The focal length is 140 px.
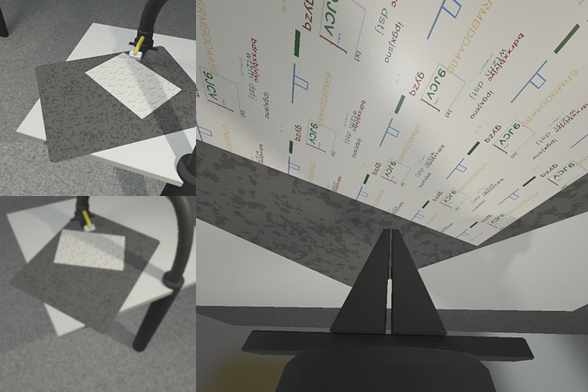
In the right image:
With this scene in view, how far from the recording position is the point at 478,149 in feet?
0.288

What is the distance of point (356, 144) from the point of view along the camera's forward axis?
0.088 m

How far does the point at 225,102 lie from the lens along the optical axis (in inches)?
3.04

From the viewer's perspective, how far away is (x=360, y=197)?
113 mm

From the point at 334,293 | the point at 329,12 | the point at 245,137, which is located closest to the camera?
the point at 329,12

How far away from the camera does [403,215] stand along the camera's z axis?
12.4 cm

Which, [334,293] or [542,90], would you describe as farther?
[334,293]

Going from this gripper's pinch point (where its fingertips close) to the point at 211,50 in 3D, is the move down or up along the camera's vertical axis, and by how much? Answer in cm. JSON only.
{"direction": "up", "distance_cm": 9.4}

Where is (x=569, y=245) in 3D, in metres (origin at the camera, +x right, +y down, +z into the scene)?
(0.175, 0.049, 0.142)

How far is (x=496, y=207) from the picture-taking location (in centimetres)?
11.5

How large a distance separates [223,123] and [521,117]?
16.6 centimetres

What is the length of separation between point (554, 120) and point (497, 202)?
0.057 meters

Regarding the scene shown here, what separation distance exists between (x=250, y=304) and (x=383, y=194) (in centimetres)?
39.8

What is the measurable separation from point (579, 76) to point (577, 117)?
2.0cm

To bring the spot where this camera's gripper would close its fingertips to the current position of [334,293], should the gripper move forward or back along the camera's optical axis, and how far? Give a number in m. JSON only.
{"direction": "forward", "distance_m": 0.136}

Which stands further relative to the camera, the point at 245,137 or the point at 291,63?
the point at 245,137

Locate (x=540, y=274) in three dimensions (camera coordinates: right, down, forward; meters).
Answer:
(0.181, 0.096, 0.177)

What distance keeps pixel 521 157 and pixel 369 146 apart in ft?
0.310

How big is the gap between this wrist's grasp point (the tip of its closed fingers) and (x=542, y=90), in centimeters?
11.4

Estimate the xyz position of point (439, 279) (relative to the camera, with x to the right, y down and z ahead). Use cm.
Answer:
(6.4, 11.2, 19.5)

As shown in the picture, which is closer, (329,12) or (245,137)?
(329,12)

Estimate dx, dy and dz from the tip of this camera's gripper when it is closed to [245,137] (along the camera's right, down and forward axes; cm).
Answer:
(-8.9, -6.4, -1.7)

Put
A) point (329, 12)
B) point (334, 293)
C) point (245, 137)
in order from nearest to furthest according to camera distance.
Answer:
point (329, 12) < point (245, 137) < point (334, 293)

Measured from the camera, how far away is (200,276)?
8.55 inches

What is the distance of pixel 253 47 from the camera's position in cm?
6.4

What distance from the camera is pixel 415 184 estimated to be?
105 millimetres

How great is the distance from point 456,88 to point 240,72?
0.104m
